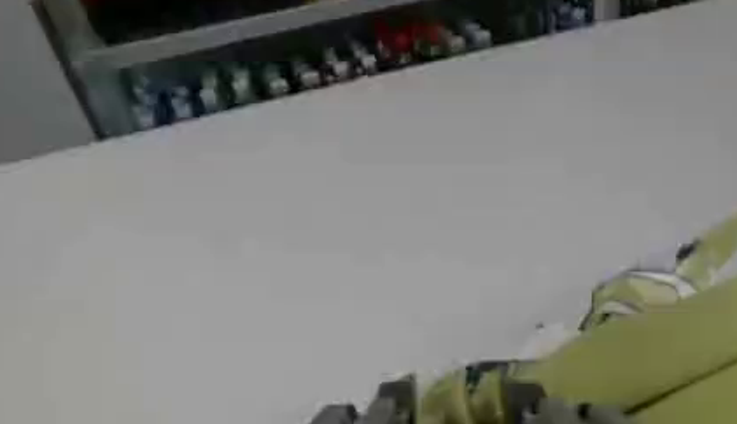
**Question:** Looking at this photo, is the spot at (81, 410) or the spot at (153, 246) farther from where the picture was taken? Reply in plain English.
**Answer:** The spot at (153, 246) is further.

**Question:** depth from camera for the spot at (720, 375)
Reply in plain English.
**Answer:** 22.9 cm.

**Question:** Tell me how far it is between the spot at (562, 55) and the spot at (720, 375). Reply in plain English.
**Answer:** About 45.2 cm, straight-line.

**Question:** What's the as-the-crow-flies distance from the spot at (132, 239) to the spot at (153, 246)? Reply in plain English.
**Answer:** 2.4 cm

